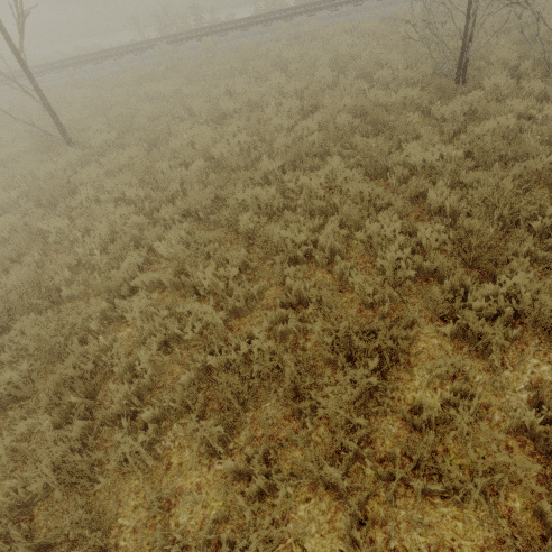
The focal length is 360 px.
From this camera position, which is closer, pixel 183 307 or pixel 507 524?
pixel 507 524

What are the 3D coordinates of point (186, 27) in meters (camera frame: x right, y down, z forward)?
(-4.76, -13.40, 19.00)

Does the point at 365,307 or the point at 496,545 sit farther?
the point at 365,307

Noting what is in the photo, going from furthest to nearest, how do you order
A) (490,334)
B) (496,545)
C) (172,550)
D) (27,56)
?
(27,56) → (490,334) → (172,550) → (496,545)

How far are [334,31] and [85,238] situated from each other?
40.0 feet

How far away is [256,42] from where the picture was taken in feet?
46.9

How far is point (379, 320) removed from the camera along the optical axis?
3.86 meters

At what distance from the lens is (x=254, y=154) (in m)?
7.74

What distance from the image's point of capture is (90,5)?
114 ft

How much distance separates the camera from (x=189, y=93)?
36.4 ft

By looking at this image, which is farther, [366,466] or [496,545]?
[366,466]

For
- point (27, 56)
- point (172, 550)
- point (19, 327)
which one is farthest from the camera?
point (27, 56)

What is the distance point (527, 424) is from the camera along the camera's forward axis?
2949 millimetres

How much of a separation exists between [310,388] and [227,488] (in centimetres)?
113

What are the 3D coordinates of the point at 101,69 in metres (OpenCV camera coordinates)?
(-7.78, -9.31, 16.12)

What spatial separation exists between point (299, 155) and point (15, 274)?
5249 mm

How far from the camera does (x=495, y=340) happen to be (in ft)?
10.8

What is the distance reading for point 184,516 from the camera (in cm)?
333

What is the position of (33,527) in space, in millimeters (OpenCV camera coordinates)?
(-2227, 2314, 3560)

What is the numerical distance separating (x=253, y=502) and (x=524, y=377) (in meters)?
2.79

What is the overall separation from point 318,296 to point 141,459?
2.51 m

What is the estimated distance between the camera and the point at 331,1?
15.8m
